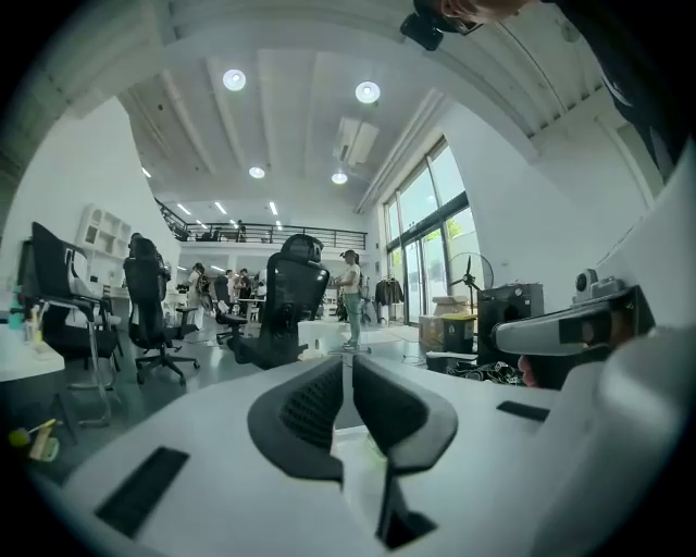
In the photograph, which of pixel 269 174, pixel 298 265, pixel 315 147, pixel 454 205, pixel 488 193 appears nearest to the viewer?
pixel 298 265

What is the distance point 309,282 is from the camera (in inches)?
41.71

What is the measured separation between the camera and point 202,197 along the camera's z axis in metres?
5.079

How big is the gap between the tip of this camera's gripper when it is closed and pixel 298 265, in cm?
91.7

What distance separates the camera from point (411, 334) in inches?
140.41

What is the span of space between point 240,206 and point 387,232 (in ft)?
20.496

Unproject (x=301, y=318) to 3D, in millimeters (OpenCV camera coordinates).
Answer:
(-283, 265, 993)

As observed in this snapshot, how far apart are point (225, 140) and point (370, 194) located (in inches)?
220.73

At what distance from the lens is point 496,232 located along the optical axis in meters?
1.991

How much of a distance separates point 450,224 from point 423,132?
2.538 metres

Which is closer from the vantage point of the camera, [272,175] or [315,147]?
[315,147]

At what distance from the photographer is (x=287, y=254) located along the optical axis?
905mm

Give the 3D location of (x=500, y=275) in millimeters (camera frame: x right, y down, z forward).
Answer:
(2302, -1, 1940)

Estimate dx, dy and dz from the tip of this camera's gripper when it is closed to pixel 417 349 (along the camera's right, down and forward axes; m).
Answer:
(1.123, 1.143, 2.306)

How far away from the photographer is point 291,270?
935mm

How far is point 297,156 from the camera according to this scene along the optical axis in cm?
507.0

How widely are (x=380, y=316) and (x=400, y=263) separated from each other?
6.546 feet

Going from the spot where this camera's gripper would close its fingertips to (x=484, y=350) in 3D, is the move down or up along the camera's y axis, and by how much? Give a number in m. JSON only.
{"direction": "down", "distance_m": 0.790}

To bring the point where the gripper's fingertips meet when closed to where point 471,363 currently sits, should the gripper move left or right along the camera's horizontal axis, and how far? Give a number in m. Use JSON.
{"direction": "right", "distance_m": 1.419}

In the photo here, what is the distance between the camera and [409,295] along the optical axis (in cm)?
488.6

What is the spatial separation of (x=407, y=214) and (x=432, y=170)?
163.8 cm

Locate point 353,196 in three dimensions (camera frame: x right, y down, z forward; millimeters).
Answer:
(312, -3592, 6998)

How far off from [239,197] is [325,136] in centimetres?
411.1

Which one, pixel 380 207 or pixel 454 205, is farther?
pixel 380 207

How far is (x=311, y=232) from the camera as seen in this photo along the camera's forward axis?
6.474 m

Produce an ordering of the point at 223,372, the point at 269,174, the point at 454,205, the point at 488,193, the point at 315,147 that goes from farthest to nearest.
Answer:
the point at 269,174 > the point at 315,147 > the point at 454,205 > the point at 488,193 > the point at 223,372
